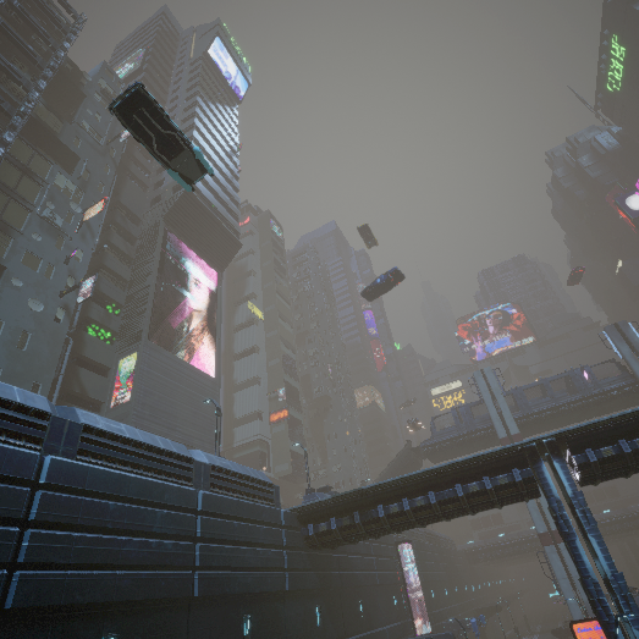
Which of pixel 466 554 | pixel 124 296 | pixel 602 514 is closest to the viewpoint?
pixel 124 296

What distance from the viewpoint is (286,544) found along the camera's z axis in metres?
18.9

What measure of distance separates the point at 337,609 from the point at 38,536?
17.3 metres

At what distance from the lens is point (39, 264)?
28.4 meters

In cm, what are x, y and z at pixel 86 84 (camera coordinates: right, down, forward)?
(-2321, -2333, 4158)

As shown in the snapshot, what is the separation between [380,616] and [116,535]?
21492mm

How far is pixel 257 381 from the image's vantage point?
2465 inches

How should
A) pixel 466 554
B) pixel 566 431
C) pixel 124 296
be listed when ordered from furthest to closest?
1. pixel 466 554
2. pixel 124 296
3. pixel 566 431

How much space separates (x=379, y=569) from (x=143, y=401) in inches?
837

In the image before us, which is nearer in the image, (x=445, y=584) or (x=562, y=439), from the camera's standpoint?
(x=562, y=439)

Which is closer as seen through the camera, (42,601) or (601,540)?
(42,601)

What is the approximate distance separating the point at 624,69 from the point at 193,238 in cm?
7987

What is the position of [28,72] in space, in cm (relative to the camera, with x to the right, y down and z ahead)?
(-2423, -2054, 3510)

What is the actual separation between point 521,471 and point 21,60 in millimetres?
47727

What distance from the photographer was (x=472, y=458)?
59.0 feet

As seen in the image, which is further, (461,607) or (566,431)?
(461,607)

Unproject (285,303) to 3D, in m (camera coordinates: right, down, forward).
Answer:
(-6.64, -2.98, 78.69)

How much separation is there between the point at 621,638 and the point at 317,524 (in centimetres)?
1310

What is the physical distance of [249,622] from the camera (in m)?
14.9

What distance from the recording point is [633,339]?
37.9 m

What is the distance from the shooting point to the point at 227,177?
53593 mm

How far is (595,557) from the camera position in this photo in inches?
633

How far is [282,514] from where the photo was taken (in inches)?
775
